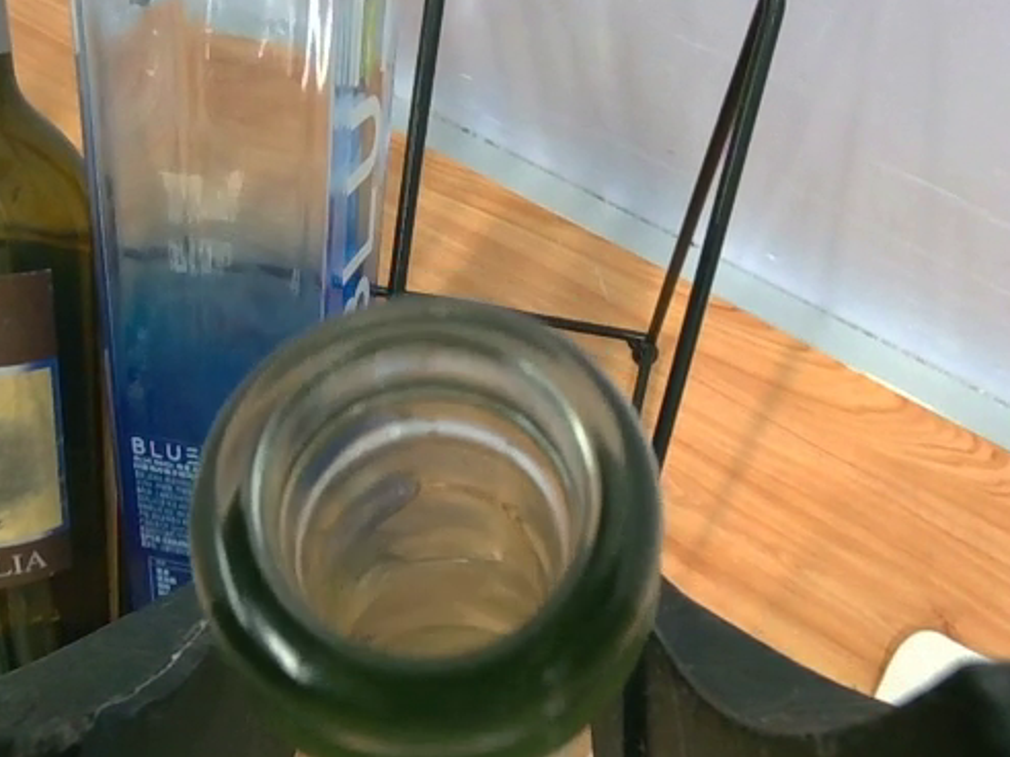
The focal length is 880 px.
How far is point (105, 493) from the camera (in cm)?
28.8
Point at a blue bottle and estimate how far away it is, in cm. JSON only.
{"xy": [232, 42], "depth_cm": 18.8}
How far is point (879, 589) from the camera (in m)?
0.369
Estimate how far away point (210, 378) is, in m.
0.223
